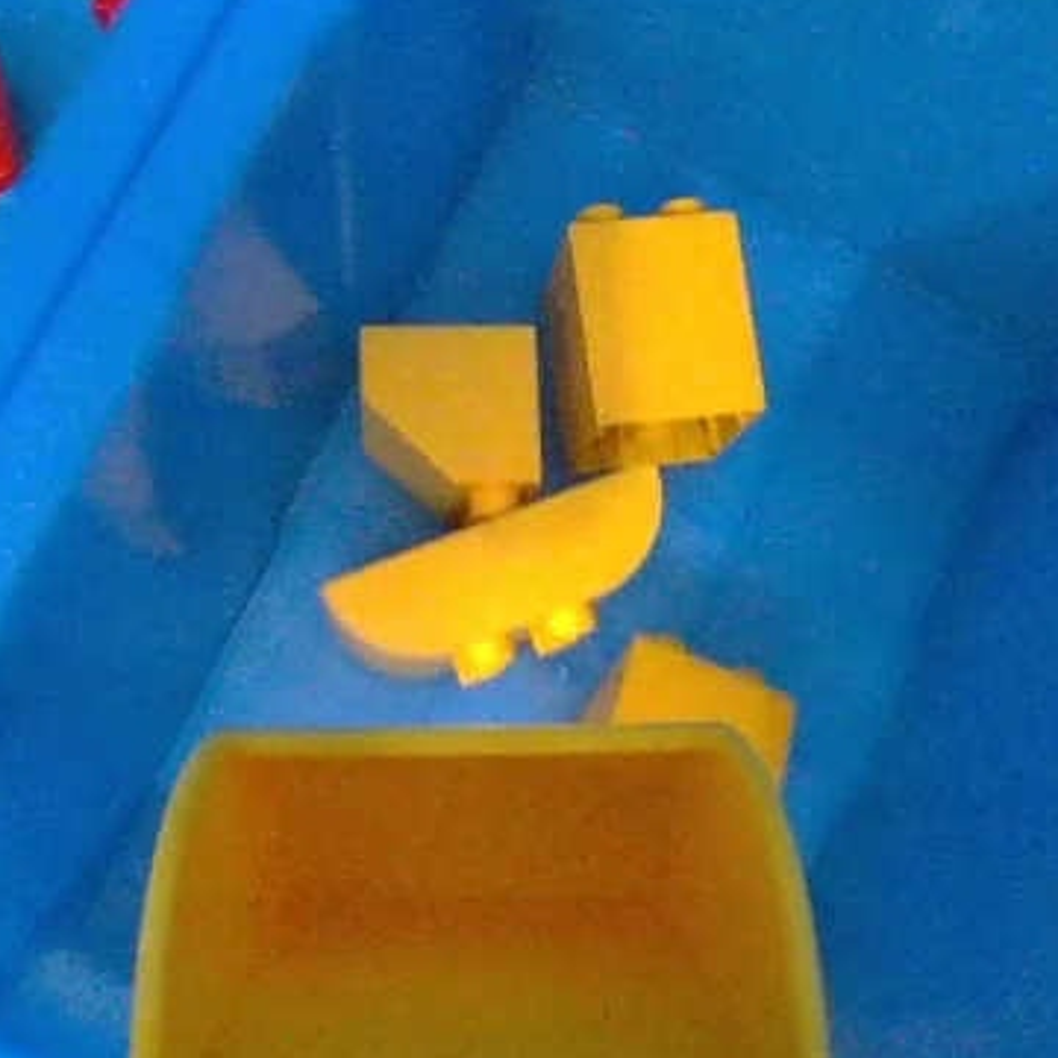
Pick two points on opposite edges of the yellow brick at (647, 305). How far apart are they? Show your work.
Actual span ≈ 4.7 cm
Opposite edges: (635, 218), (670, 463)
Apparent span = √((670 - 635)² + (463 - 218)²) = 247 px
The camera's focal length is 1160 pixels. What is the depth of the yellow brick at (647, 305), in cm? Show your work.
Depth = focal length · actual span / apparent span = 1160 · 4.7 / 247 = 22.1 cm
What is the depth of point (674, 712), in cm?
20.1
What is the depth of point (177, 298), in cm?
12.5
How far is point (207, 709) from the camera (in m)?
0.226
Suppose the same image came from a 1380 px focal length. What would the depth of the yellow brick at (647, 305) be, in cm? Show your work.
Depth = focal length · actual span / apparent span = 1380 · 4.7 / 247 = 26.3 cm
